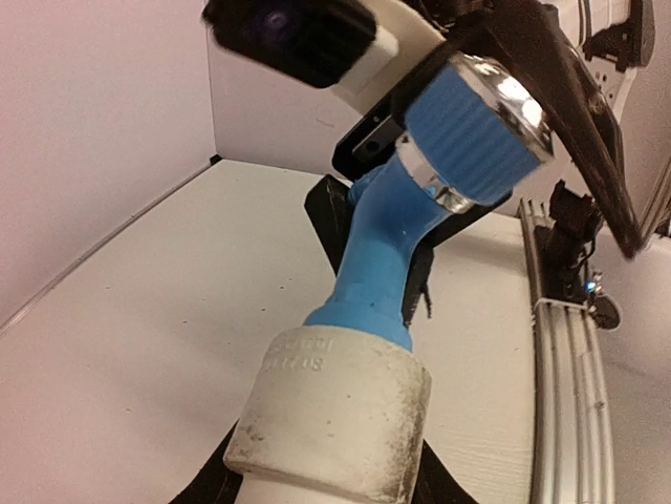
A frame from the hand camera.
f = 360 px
Which is further off, the spot at (461,246) or the spot at (393,225)?
a: the spot at (461,246) b: the spot at (393,225)
a

For this image, determine the depth of the spot at (391,49).
a: 18 centimetres b: 12 centimetres
b

Guess how far the spot at (266,22) is from the lens.
a: 10 centimetres b: 22 centimetres c: 15 centimetres
a

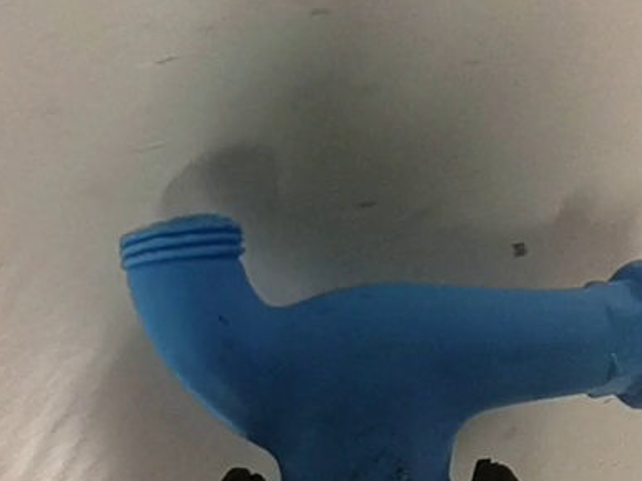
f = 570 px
For this image, determine the depth of the spot at (198,52).
a: 11 centimetres b: 6 centimetres
a

Guess how far the spot at (641,141) is from the lens.
a: 24 centimetres b: 44 centimetres c: 79 centimetres d: 14 centimetres
d

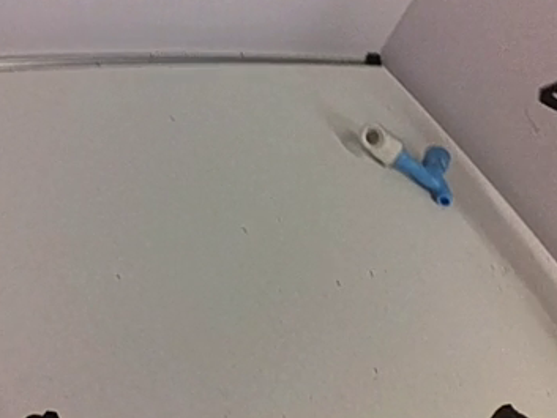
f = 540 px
For this image, determine the depth of the spot at (464,11).
a: 34 centimetres b: 125 centimetres c: 81 centimetres d: 53 centimetres
c

Guess how far the spot at (194,21) is from the lens.
a: 271 centimetres b: 136 centimetres c: 34 centimetres d: 68 centimetres
d

